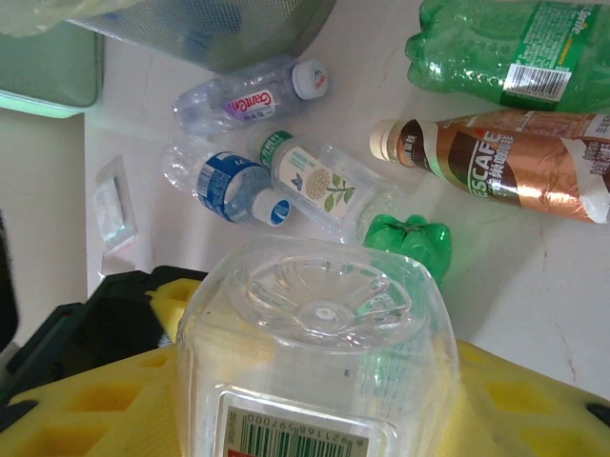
- How far back from the lens is the blue-label bottle near (224, 181)?
- approx. 34.9 cm
- Camera distance of the nescafe bottle near (515, 157)?
- approx. 21.2 cm
- Estimate the true distance between the green bottle near (505, 48) and pixel (141, 66).
- approx. 49.8 cm
- Who is nearer to the camera, pixel (375, 108) or the green bottle near (505, 48)?
- the green bottle near (505, 48)
- What depth would a depth sensor at the camera report for pixel (310, 78)?
- approx. 32.0 cm
- Compared with pixel (141, 66), is pixel (72, 260) closer to the camera? (Y/N)
- N
- Could you tell me how far apart the nescafe bottle near (515, 157) and the blue-label bottle near (224, 181) really are?
- approx. 23.8 cm
- Checking: how far is pixel (533, 308) from my camera right now?
- approx. 25.6 cm
